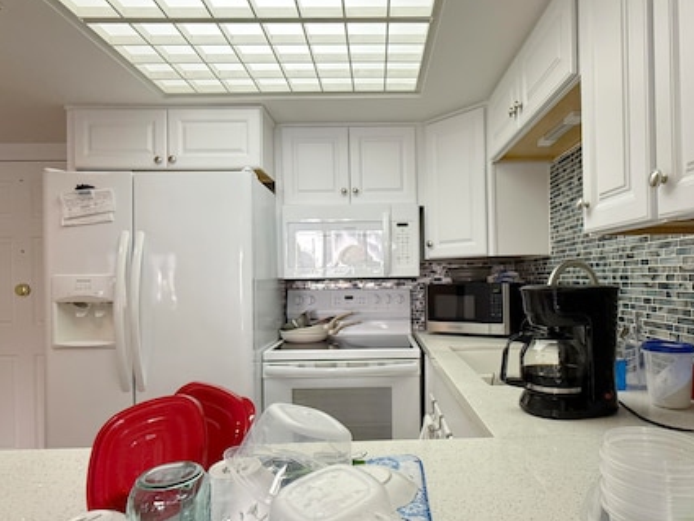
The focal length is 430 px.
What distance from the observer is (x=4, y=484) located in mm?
840

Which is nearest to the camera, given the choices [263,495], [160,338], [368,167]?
[263,495]

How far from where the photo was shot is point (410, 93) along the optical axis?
2164 mm

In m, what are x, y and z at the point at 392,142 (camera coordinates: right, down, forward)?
(0.29, -0.70, 2.57)

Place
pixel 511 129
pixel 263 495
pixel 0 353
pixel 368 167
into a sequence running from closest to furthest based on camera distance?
pixel 263 495
pixel 511 129
pixel 368 167
pixel 0 353

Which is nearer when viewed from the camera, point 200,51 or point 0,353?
point 200,51

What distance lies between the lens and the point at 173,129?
234cm

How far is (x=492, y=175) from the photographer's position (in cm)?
220

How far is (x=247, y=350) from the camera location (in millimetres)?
2048

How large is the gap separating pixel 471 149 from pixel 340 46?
0.89 m

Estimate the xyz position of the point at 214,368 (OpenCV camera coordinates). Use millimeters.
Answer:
(-600, 507, 2046)

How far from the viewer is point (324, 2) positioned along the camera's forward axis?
151 centimetres

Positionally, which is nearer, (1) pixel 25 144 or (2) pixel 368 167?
(2) pixel 368 167

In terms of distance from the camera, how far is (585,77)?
1105mm

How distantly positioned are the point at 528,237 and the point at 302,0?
4.92 ft

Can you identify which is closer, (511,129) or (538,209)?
(511,129)

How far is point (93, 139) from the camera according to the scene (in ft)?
7.74

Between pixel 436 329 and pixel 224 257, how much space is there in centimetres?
122

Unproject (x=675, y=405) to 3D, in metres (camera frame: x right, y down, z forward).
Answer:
(0.84, 0.37, 1.00)

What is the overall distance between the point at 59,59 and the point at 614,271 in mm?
2392

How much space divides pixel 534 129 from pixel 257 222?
4.42ft

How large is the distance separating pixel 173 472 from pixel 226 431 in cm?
23

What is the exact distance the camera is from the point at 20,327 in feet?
10.1
